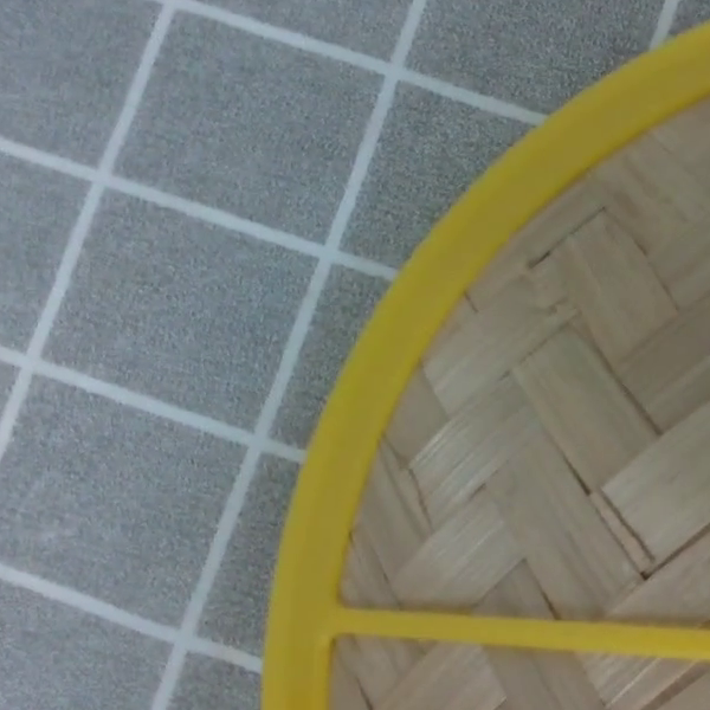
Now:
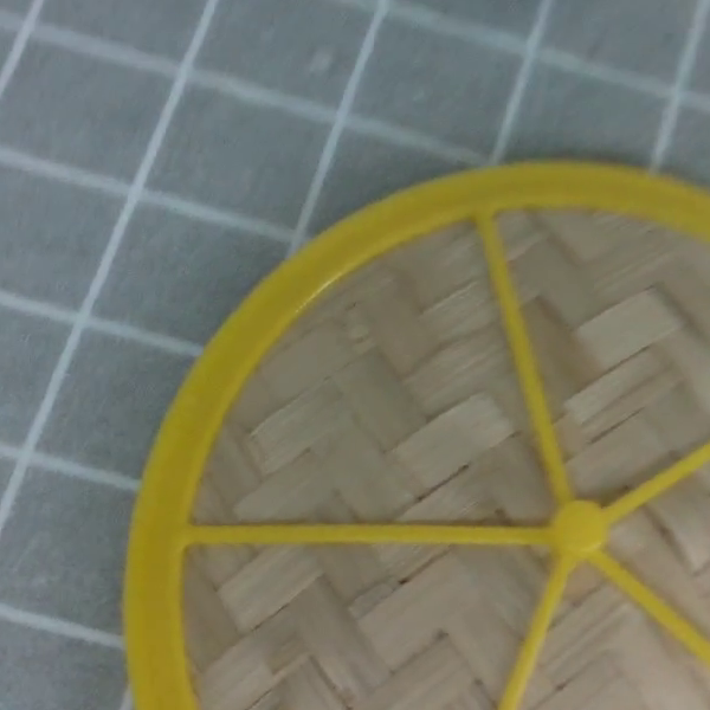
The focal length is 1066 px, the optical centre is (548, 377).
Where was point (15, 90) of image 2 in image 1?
out of view
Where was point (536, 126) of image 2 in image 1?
out of view
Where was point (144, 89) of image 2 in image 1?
out of view
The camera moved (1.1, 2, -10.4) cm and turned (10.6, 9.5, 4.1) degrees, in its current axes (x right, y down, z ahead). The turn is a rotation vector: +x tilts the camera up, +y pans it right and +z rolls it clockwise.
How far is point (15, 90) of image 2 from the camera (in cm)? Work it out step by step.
Same point in image 1: out of view, so can't triangulate
Estimated depth ≈ 33.2 cm
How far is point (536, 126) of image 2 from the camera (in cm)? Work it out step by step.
Same point in image 1: out of view, so can't triangulate
Estimated depth ≈ 34.8 cm
